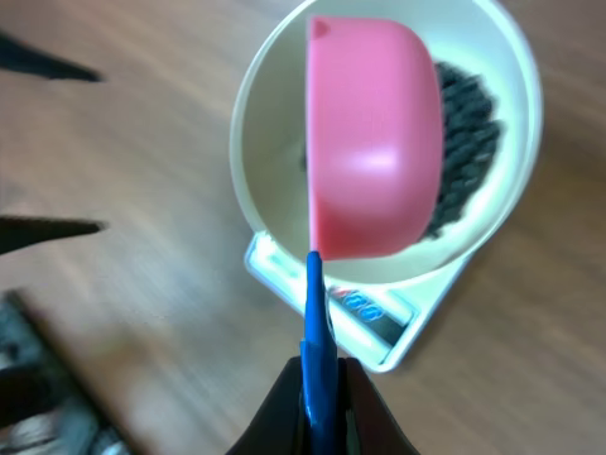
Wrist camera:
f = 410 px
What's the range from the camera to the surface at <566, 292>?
0.255 m
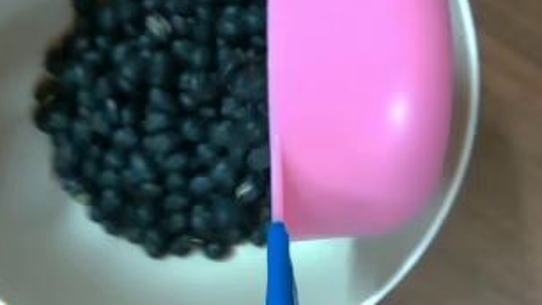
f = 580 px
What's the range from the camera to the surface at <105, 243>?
0.215 m
